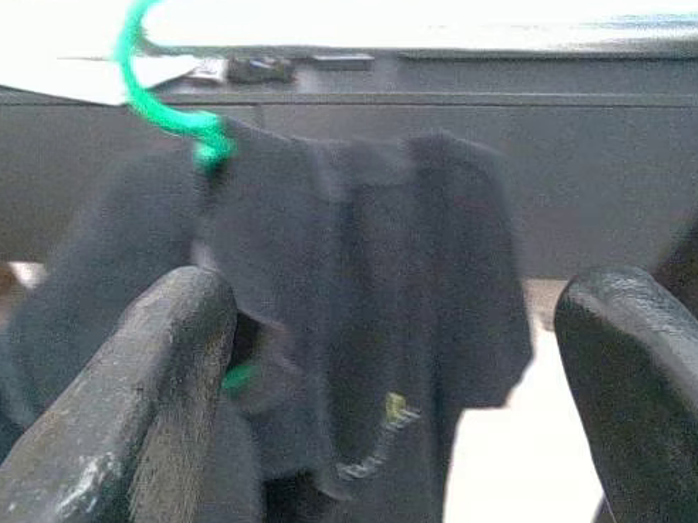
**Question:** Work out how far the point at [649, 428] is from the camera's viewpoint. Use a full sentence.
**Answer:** The distance between the lens and the point at [649, 428] is 7.1 cm.

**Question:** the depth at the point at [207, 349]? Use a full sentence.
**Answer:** The depth of the point at [207, 349] is 8.4 cm.

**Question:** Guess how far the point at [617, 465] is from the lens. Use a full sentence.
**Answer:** The camera is separated from the point at [617, 465] by 7.9 cm.

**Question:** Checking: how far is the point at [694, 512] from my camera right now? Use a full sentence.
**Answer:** Looking through the camera, the point at [694, 512] is about 6.2 cm away.

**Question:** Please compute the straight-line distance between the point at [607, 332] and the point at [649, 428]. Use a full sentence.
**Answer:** The distance from the point at [607, 332] to the point at [649, 428] is 1.6 cm.

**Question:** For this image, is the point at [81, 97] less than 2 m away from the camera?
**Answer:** Yes.

